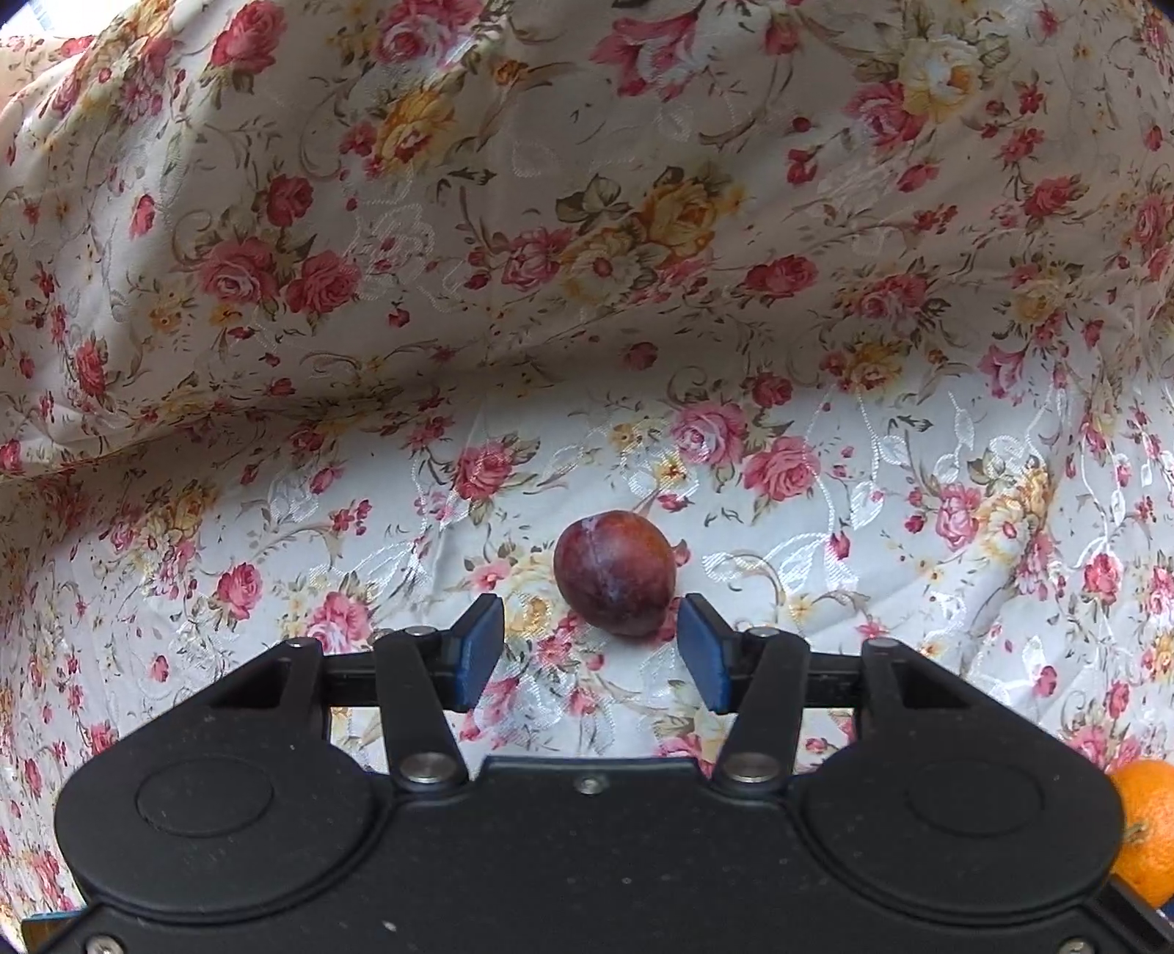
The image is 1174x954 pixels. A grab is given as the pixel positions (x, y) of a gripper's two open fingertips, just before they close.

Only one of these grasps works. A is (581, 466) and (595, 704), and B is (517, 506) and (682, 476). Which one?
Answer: A

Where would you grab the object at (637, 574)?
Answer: [[530, 596], [703, 561]]

